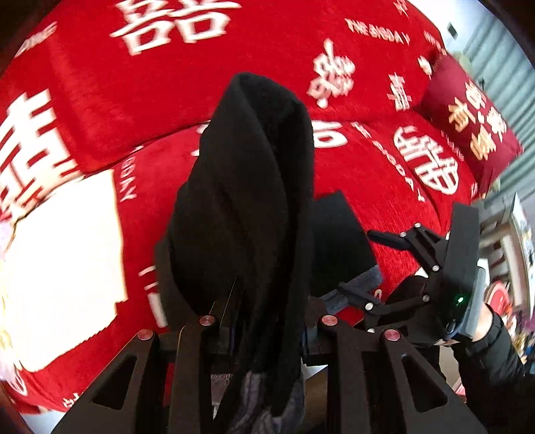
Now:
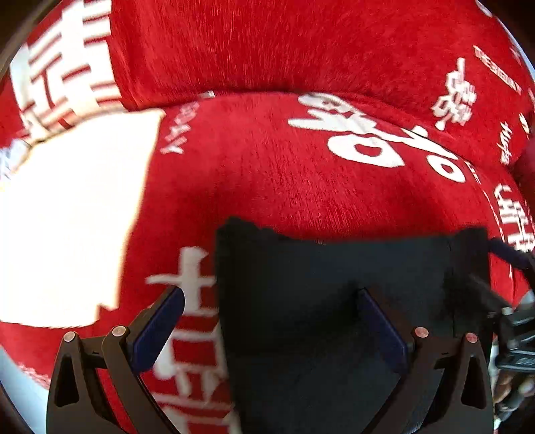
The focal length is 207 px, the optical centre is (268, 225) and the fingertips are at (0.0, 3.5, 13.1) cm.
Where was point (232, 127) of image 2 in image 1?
[161, 169]
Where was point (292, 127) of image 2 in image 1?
[197, 157]
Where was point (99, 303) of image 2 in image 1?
[115, 302]
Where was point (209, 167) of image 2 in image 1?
[156, 202]
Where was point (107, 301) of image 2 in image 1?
[119, 298]
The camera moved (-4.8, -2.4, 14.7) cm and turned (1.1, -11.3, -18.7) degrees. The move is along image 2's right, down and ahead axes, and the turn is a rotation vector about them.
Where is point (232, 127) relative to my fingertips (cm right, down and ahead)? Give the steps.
Match in image 1: (161, 169)
Lens distortion: too large to triangulate
Depth by eye ≈ 25.3 cm
Right of the camera ≈ -4.9 cm
Down from the camera ≈ -13.3 cm
Offset = (right, down, depth) - fingertips = (-4.9, -13.3, 25.3) - (0.0, 3.5, 13.1) = (-4.9, -16.8, 12.2) cm
Would the fingertips close on that exact spot? no
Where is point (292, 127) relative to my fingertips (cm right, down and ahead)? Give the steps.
Match in image 1: (197, 157)
Lens distortion: too large to triangulate
Depth by eye ≈ 25.9 cm
Right of the camera ≈ 3.3 cm
Down from the camera ≈ -13.4 cm
Offset = (right, down, depth) - fingertips = (3.3, -13.4, 25.9) - (0.0, 3.5, 13.1) = (3.3, -16.9, 12.8) cm
Would the fingertips close on that exact spot? no
